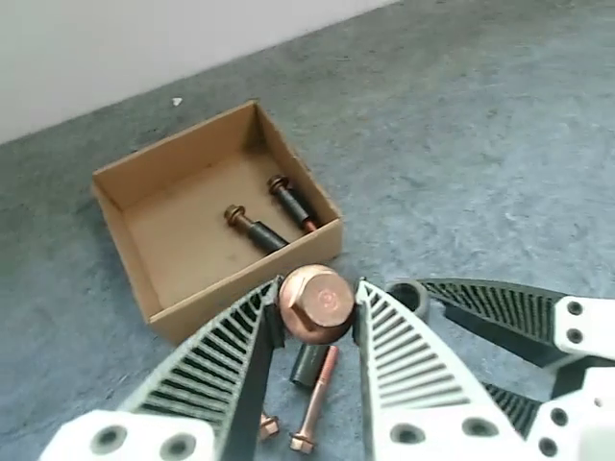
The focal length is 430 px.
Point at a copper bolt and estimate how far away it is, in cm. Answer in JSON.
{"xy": [314, 298], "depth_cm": 11.7}
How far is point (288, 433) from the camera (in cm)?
29.5
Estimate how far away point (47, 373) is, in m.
0.324
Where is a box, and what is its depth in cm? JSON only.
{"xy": [165, 196], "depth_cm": 39.4}
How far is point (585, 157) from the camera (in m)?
0.393
